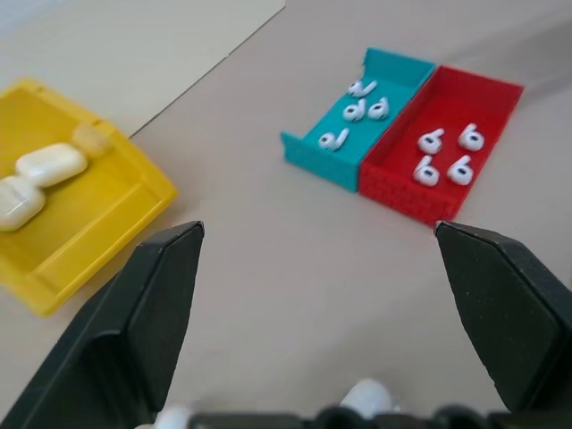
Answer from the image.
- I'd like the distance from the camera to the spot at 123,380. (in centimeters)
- About 6 cm.
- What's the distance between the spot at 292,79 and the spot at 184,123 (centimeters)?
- About 12 cm.
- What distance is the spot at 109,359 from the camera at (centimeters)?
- About 6 cm.
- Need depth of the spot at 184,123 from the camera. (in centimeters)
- About 34 cm.
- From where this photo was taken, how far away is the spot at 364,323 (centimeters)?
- About 21 cm.
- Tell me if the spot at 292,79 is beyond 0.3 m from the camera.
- Yes.
